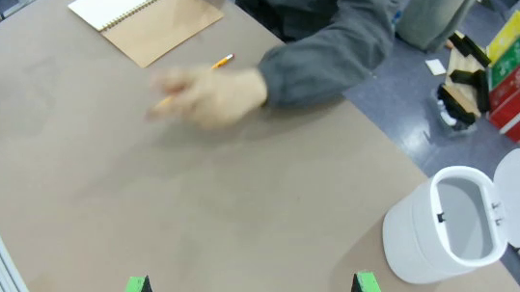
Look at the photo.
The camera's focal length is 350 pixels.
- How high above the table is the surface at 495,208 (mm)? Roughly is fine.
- 130mm
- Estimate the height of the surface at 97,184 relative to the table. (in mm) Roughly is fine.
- 0mm
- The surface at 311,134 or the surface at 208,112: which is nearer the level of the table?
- the surface at 311,134
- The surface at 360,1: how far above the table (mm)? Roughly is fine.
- 134mm
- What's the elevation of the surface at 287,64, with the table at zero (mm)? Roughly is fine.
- 95mm
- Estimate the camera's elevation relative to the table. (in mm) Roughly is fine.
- 463mm
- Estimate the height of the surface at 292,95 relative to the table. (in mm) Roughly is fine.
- 65mm
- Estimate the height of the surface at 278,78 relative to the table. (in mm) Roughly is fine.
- 83mm
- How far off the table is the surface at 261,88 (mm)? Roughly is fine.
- 76mm
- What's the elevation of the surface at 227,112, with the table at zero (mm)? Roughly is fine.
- 81mm
